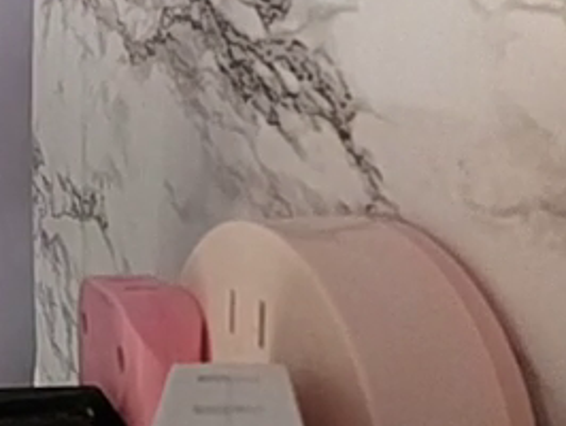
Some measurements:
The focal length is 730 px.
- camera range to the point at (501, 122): 0.112 m
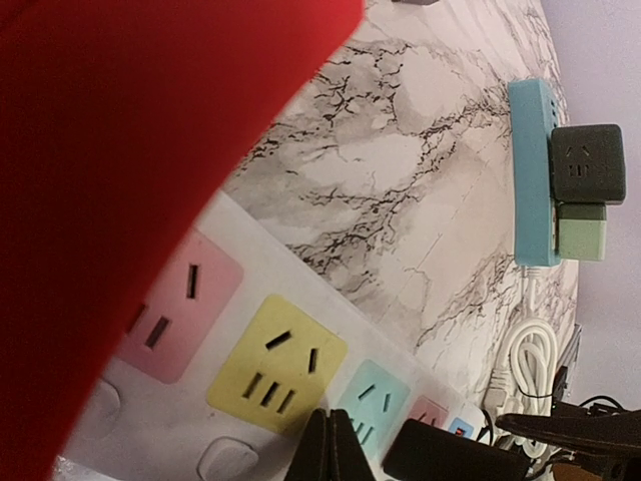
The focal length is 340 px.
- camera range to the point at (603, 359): 0.452 m
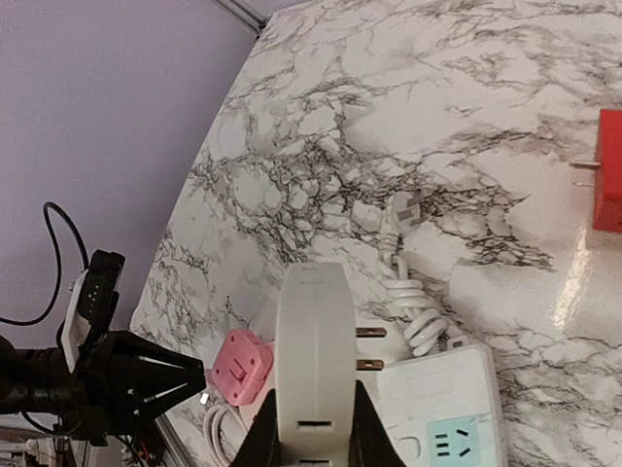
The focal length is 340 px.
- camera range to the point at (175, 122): 0.600 m
